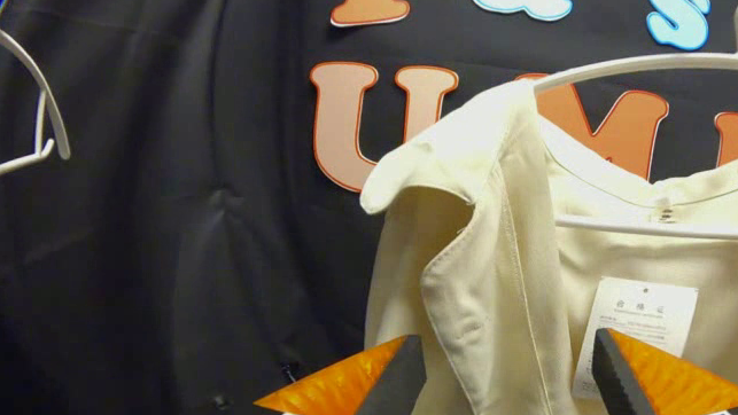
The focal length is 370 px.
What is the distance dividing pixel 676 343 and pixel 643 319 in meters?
0.025

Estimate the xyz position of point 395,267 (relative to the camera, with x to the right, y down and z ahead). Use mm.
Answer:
(14, 39, 207)

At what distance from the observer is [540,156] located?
0.173 meters

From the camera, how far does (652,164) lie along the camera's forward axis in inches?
25.85

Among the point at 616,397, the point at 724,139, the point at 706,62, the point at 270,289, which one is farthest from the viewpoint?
the point at 270,289

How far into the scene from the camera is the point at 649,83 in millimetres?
614

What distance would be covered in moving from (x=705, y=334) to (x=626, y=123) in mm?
718

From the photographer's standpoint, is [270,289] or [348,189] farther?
[270,289]

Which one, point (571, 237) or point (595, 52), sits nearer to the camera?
point (571, 237)

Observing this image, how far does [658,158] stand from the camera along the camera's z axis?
65.0 centimetres

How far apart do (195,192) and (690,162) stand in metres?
1.235

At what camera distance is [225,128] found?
909mm

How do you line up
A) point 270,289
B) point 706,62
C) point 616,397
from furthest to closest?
point 270,289, point 706,62, point 616,397

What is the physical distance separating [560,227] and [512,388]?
11.6 centimetres

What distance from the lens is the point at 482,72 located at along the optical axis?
722mm

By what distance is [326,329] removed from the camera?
3.450 feet

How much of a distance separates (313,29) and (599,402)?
0.961 meters

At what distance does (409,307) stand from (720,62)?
0.740ft

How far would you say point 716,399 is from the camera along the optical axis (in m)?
0.055

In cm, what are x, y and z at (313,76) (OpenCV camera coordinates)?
(-15.4, -34.8, 84.3)

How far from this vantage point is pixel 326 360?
108.4cm

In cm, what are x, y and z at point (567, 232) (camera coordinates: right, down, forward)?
(10.7, 1.7, 18.0)

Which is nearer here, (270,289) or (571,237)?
(571,237)
